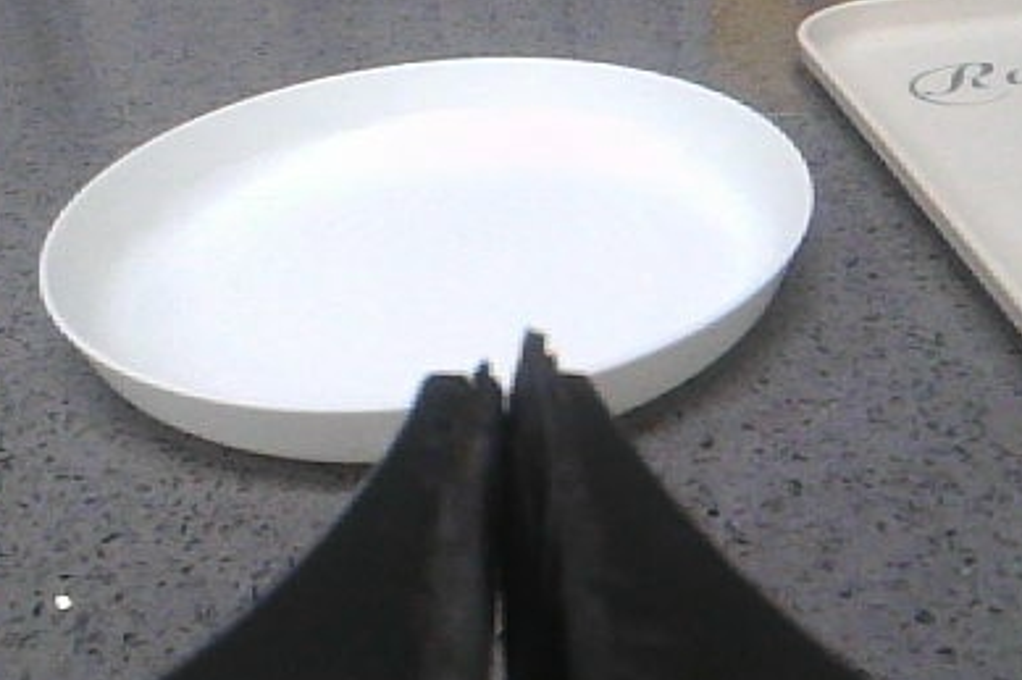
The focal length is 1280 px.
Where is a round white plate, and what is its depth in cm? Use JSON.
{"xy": [332, 242], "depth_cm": 34.0}
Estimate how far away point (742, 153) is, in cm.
33.7
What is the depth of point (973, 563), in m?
0.21
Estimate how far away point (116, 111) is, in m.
0.45
